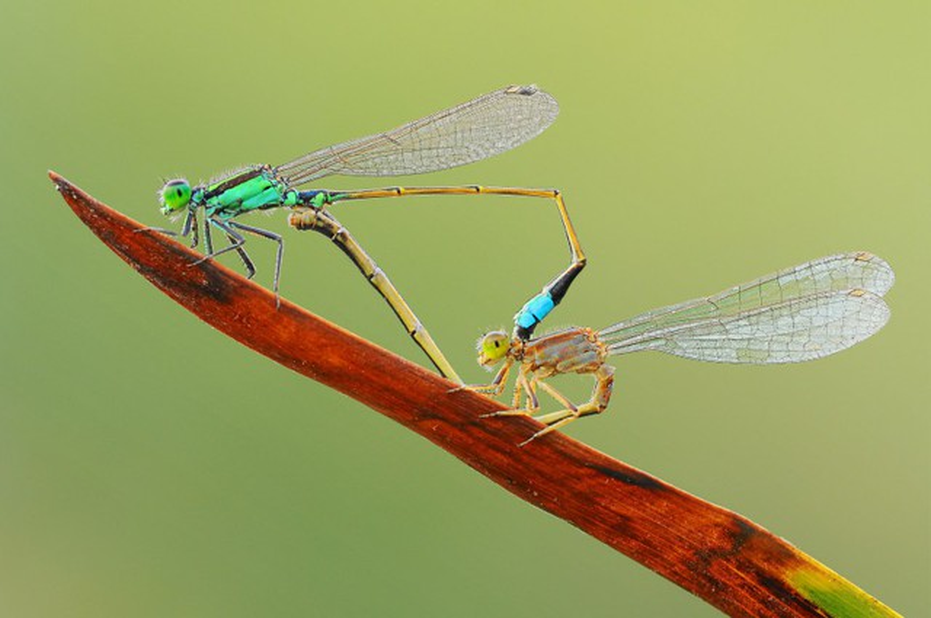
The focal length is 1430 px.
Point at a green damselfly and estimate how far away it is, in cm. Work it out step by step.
Position in the image: (381, 159)
Edge pixels: (166, 214), (556, 191)
Apparent size = sqrt((556 - 166)^2 + (214 - 191)^2) = 391 px
Real size ≈ 2.1 cm
Distance from the camera = focal length * real size / apparent size = 1430 * 2.1 / 391 = 7.7 cm
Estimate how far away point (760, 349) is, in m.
0.08
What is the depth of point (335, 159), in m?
0.08
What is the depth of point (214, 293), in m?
0.06
